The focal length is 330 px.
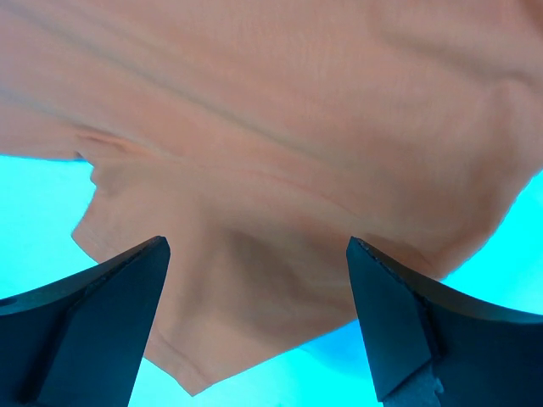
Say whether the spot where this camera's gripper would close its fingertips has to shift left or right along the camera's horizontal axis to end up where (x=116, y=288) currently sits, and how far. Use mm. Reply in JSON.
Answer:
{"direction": "left", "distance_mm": 40}

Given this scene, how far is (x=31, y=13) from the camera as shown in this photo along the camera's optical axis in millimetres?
201

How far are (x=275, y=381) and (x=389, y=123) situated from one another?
17.7cm

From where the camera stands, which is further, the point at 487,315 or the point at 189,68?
the point at 189,68

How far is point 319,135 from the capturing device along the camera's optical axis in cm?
16.9

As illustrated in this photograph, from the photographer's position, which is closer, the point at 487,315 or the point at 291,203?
the point at 487,315

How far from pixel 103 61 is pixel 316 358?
0.725 feet

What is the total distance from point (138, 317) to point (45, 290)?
0.122 ft

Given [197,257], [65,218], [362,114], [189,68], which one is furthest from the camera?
[65,218]

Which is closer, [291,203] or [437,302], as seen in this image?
[437,302]

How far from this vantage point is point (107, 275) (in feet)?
0.32

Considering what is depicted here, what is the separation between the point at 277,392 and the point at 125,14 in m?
0.25

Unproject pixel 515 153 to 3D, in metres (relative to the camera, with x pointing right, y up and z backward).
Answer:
(0.107, 0.024, -0.145)

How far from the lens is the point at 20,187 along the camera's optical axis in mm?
247

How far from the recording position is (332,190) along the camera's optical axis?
0.17 metres

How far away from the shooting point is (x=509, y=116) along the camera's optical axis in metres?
0.14

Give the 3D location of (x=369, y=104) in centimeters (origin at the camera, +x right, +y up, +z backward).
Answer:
(4.7, 5.0, -15.8)

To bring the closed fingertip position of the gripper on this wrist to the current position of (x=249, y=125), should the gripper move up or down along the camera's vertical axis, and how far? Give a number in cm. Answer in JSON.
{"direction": "up", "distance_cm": 6.1}

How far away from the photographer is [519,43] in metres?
0.13

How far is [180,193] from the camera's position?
20.4 centimetres

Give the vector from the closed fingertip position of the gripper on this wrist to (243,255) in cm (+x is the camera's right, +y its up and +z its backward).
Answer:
(-1.1, -1.2, -5.3)

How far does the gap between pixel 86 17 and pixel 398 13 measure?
0.561 feet

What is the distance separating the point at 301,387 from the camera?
215 mm

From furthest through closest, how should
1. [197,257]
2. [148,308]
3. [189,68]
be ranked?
[197,257] > [189,68] > [148,308]

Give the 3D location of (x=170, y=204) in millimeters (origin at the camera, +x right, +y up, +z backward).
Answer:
(-64, 2, -209)

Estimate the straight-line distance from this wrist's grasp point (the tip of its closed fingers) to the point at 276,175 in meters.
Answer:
0.05

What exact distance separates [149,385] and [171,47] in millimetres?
246
